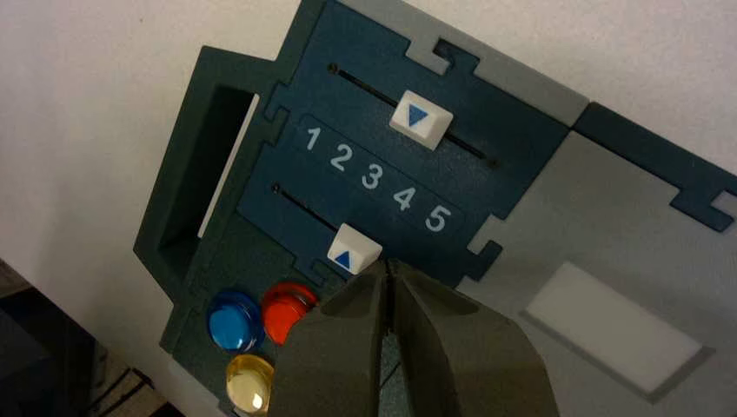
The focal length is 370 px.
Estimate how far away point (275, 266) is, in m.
0.166
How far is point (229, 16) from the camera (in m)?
0.247
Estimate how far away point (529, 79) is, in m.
0.120
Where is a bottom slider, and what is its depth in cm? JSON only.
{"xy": [354, 250], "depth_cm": 13.7}
